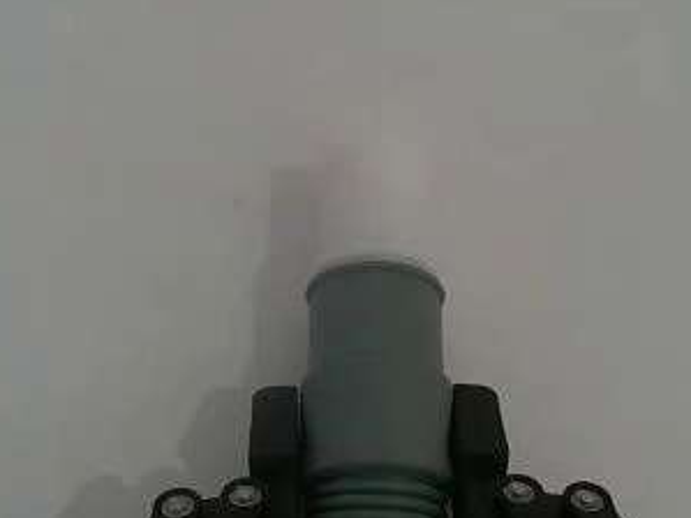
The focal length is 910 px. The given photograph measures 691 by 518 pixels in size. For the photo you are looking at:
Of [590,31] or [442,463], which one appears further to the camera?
[590,31]

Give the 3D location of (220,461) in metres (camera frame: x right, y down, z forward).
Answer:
(-0.021, 0.034, 0.152)

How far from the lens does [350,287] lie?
0.508ft

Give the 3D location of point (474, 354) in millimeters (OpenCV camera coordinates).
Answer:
(24, 18, 165)

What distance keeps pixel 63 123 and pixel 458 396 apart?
0.297 ft

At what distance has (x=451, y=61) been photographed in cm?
19.6

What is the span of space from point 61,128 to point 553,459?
11.0 cm

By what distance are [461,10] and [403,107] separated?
30 millimetres

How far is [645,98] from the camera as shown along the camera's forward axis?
200 mm

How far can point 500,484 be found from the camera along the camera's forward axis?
13.8 cm

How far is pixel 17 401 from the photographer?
150 mm

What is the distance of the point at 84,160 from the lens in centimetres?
17.2

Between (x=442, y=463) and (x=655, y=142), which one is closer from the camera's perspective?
(x=442, y=463)

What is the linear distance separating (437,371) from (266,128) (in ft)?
0.203

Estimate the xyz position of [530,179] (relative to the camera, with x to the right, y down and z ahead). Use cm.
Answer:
(3.7, -1.6, 18.5)

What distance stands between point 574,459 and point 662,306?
38mm

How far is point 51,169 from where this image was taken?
17.0 centimetres

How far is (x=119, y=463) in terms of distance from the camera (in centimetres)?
14.9

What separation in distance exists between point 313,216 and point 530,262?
4.3 cm

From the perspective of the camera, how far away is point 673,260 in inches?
7.19
